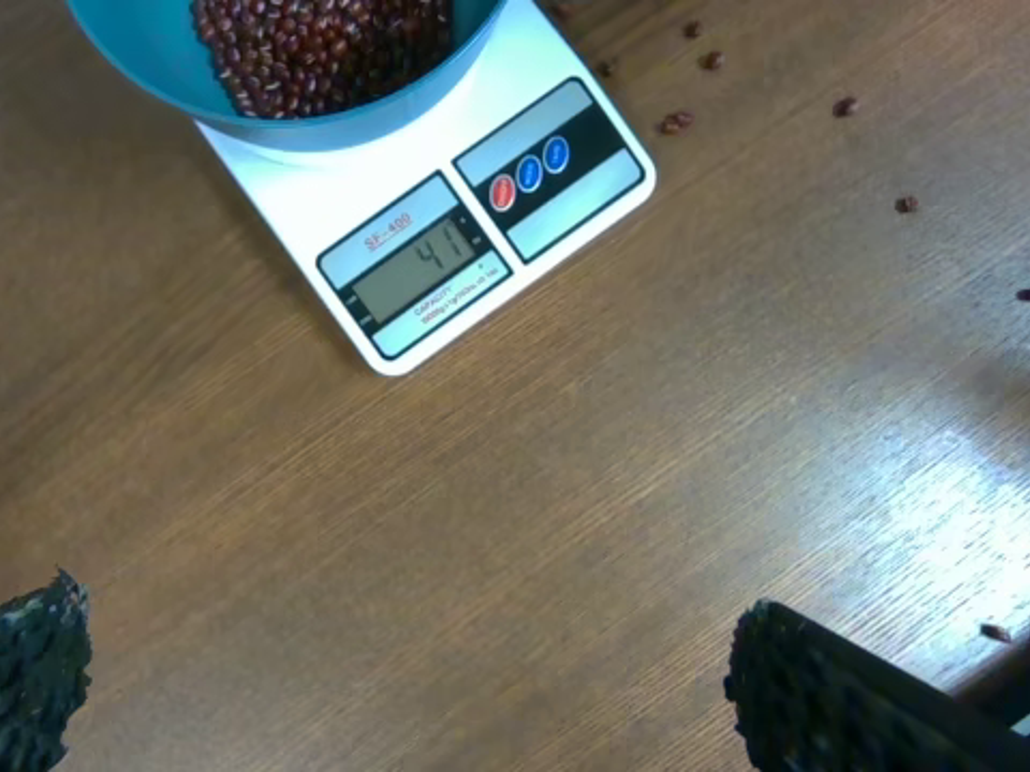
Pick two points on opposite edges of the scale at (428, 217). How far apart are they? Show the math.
Physical size ≈ 15.2 cm
Edge pixels: (293, 256), (576, 55)
Size in pixels = √((576 - 293)² + (256 - 55)²) = 347 px
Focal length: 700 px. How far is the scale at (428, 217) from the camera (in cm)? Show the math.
Distance = focal length · physical size / size in pixels = 700 · 15.2 / 347 = 30.7 cm
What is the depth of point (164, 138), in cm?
33.2
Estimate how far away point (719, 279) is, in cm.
31.6
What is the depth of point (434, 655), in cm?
30.6
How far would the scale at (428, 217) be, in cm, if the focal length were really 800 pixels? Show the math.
Distance = focal length · physical size / size in pixels = 800 · 15.2 / 347 = 35.0 cm
